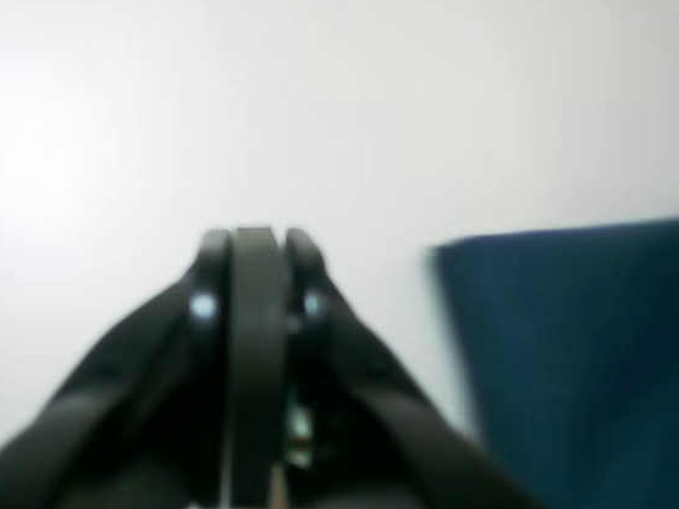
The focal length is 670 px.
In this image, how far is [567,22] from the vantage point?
0.677 ft

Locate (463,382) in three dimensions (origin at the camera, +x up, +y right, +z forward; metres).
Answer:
(-0.032, 0.030, 0.168)

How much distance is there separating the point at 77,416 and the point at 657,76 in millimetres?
196

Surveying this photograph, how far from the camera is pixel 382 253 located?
176mm

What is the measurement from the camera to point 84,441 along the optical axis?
0.067 meters

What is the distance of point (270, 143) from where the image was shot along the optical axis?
0.175 m

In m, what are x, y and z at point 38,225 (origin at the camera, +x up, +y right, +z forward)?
(0.007, -0.074, 0.157)

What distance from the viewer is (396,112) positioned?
0.608ft

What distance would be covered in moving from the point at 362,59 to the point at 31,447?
147 mm

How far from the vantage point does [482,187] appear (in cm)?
18.7

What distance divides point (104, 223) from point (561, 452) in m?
0.127

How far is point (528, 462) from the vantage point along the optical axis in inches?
6.56

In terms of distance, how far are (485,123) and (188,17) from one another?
0.279 ft

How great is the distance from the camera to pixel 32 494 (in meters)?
0.059

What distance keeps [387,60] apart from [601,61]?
0.063m

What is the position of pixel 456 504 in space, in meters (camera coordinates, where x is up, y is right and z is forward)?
(-0.024, 0.011, 0.065)

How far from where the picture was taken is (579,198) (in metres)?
0.193

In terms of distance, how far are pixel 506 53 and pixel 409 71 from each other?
0.095 feet
